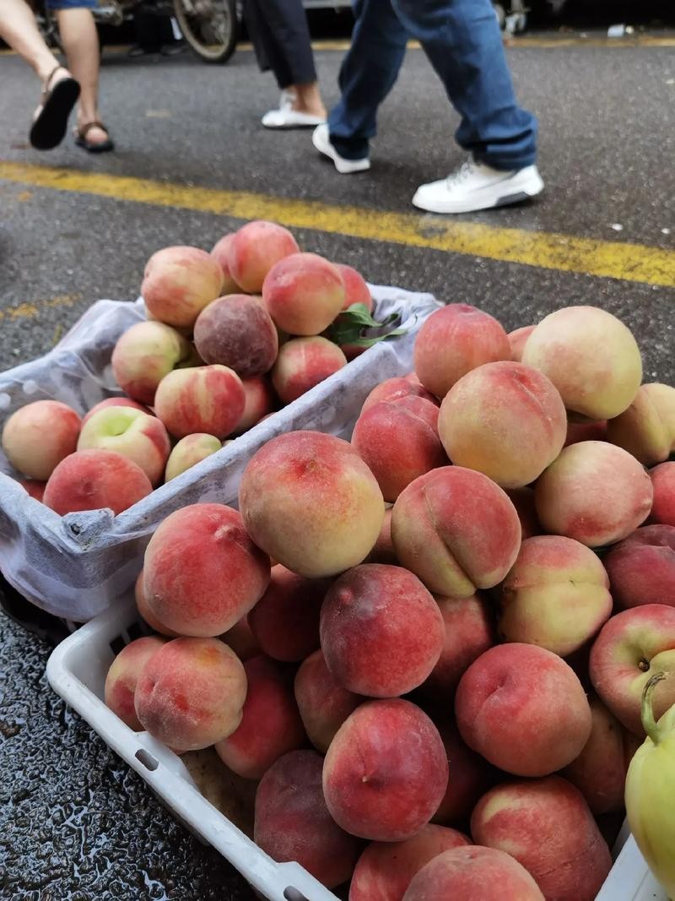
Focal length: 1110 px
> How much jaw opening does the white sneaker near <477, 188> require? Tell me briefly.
Approximately 0.10 m.
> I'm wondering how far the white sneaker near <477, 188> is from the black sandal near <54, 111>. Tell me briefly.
Somewhere around 1.06 m.
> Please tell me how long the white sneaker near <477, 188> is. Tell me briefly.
0.27 m end to end.
